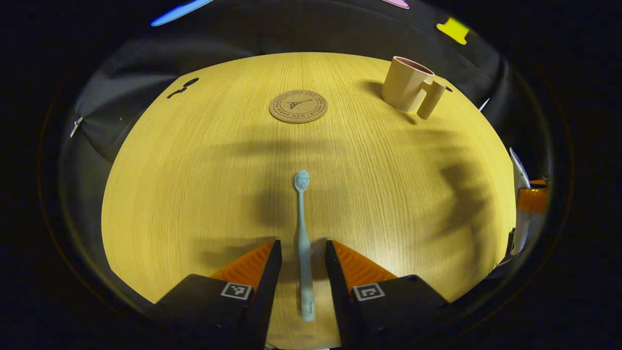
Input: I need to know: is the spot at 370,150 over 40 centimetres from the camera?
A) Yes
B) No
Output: B
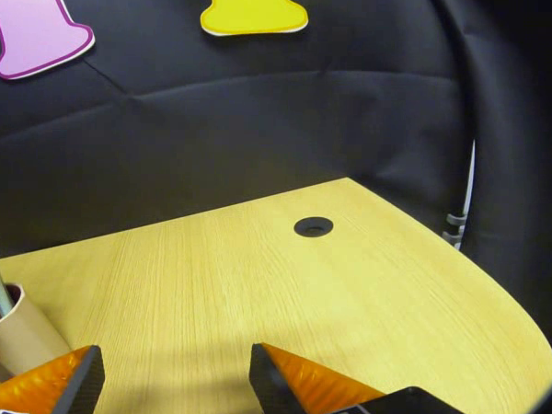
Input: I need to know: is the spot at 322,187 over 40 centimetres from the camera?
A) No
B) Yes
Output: B
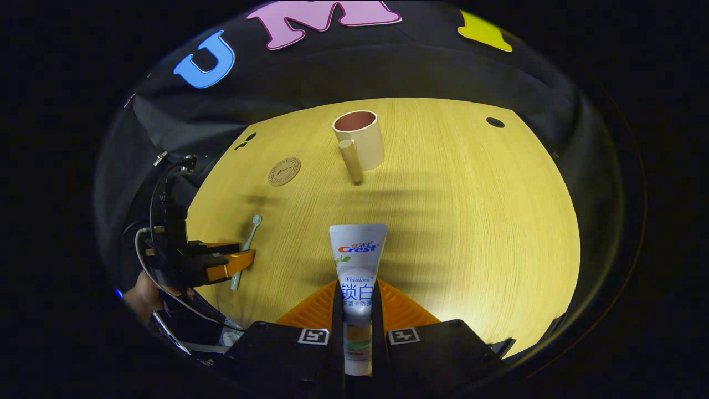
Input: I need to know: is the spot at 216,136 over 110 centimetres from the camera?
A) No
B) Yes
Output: A
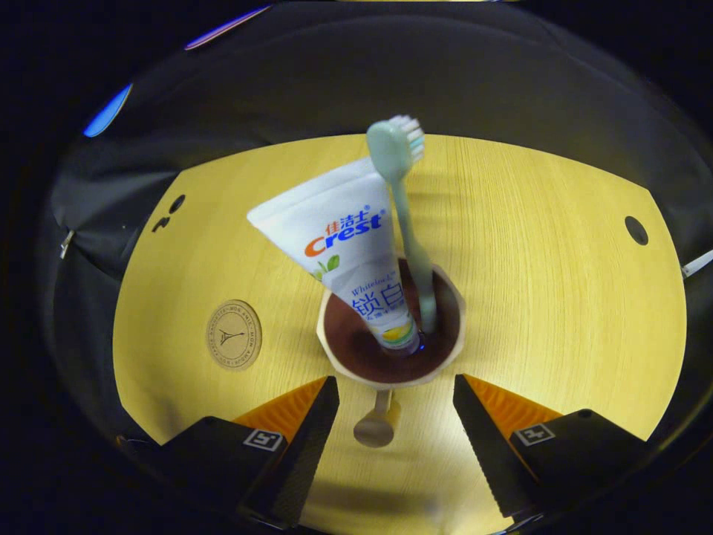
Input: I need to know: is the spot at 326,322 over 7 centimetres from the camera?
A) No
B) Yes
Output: B
